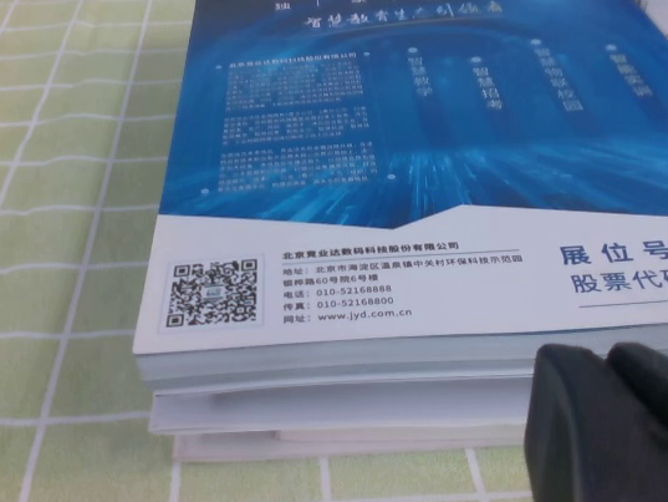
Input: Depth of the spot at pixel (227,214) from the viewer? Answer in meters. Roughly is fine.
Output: approx. 0.26 m
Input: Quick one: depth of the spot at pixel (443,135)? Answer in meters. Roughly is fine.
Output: approx. 0.29 m
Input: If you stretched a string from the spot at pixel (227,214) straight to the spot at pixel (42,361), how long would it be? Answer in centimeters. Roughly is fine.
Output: approx. 9 cm
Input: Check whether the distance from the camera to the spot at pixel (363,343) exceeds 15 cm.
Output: yes
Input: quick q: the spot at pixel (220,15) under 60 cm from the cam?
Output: yes
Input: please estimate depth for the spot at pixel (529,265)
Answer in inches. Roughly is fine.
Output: approx. 9 in
